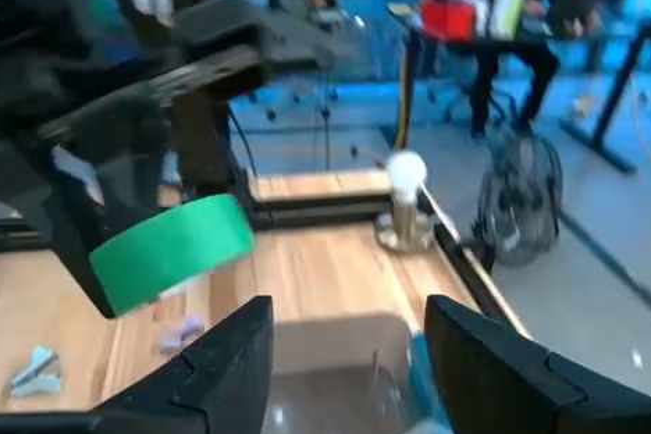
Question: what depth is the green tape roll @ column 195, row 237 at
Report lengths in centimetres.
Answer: 16.5

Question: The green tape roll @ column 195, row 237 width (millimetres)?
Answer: 25

